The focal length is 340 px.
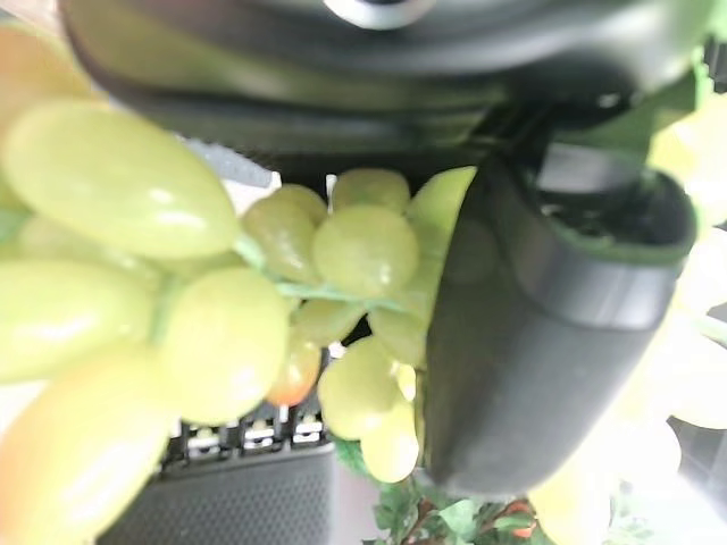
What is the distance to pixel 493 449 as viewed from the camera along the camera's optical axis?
0.08 meters

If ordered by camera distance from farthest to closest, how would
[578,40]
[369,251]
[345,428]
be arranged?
[345,428] → [369,251] → [578,40]

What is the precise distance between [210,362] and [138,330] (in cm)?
1.5

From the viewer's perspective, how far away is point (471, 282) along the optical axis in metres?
0.07

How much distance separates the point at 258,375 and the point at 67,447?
0.04 m

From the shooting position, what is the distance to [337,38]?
0.05m

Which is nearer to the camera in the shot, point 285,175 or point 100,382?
point 100,382

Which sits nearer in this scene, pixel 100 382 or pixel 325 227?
pixel 100 382

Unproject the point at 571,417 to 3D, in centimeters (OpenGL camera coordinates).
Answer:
(3.9, -2.7, -7.1)

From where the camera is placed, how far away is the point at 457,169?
3.35 inches

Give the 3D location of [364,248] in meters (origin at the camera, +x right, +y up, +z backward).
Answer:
(-0.004, 0.008, -0.078)

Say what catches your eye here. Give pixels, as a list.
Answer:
- grapes [125, 181]

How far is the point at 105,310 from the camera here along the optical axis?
0.06 meters

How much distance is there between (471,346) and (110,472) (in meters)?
0.07

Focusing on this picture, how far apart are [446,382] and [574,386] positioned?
2.6 cm

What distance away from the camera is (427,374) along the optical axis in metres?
0.09

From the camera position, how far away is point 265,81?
0.169 ft

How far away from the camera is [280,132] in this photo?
2.42 inches
